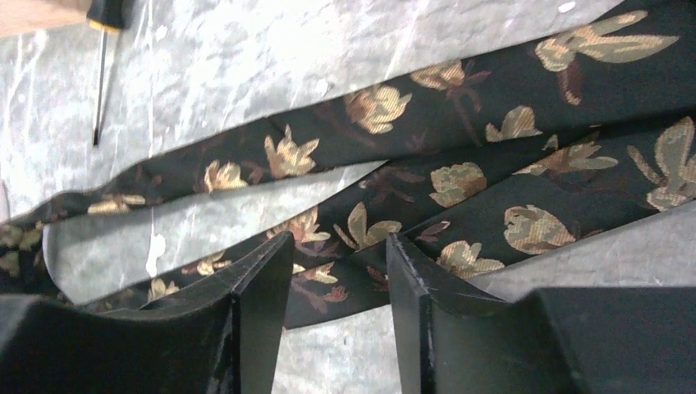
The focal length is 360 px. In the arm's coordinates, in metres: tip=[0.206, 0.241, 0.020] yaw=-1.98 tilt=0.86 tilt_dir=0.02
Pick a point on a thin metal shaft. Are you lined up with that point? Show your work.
Thin metal shaft: pixel (103, 43)
Spot straight below the gripper: (350, 235)
Offset right in the picture ≈ -0.176 m
Offset up in the picture ≈ 0.106 m
Picture right, in the arm's axes = (cos(yaw), sin(yaw)) = (cos(-1.98), sin(-1.98)) = (-0.398, -0.917)
Picture up, in the arm's axes = (-sin(yaw), cos(yaw)) = (0.917, -0.398)
Move = offset right * picture right + offset up * picture up = -0.176 * (-0.398, -0.917) + 0.106 * (0.917, -0.398) = (0.167, 0.119) m
New position = tip + move = (0.206, 0.241) + (0.167, 0.119) = (0.373, 0.360) m
Length of the move = sqrt(0.167^2 + 0.119^2) = 0.205 m
Lined up (within 0.02 m)? 0.205 >= 0.02, so no
